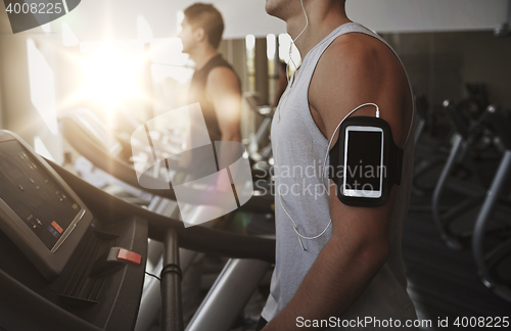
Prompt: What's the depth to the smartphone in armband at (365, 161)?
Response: The smartphone in armband at (365, 161) sits about 0.870 m away.

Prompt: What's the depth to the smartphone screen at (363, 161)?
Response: The smartphone screen at (363, 161) sits about 0.870 m away.

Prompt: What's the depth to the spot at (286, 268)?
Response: The spot at (286, 268) sits about 1.054 m away.

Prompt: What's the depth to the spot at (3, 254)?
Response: The spot at (3, 254) sits about 0.840 m away.

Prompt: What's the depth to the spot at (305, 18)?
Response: The spot at (305, 18) sits about 1.044 m away.

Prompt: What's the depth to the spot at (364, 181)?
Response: The spot at (364, 181) sits about 0.864 m away.

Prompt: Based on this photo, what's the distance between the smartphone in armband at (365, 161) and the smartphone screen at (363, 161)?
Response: I get 0.003 m.

